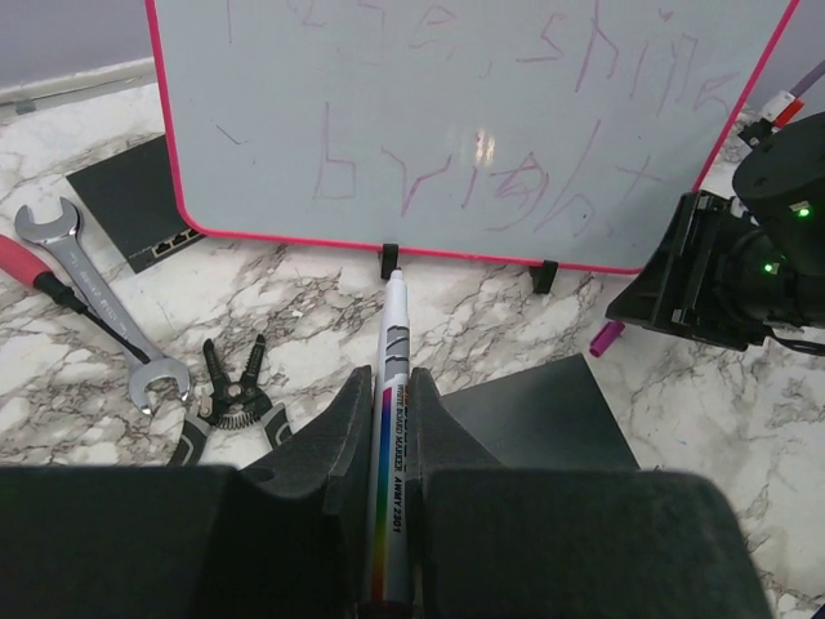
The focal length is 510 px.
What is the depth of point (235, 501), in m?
0.035
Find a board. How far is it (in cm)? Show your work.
Location: (529, 132)
Endpoints: (168, 136), (722, 136)
Apparent span = 722 - 168 = 554 px
Physical span: about 41.8 cm
Depth = focal length * physical span / apparent span = 510 * 41.8 / 554 = 38.5 cm
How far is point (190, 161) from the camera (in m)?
0.376
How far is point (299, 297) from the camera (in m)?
0.426
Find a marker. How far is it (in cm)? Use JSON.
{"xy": [382, 531], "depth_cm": 10.3}
